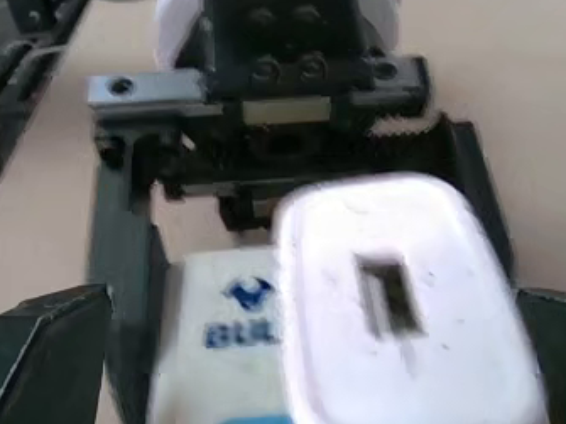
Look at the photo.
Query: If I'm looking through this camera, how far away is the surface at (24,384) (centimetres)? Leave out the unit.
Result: 6.7
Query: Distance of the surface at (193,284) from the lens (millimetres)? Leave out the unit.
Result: 139
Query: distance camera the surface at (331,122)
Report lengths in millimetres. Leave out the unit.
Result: 151
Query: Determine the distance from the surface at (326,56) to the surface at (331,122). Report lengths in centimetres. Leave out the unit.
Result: 1.5
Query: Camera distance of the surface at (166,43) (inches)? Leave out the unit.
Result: 7.3
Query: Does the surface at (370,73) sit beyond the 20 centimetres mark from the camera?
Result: no
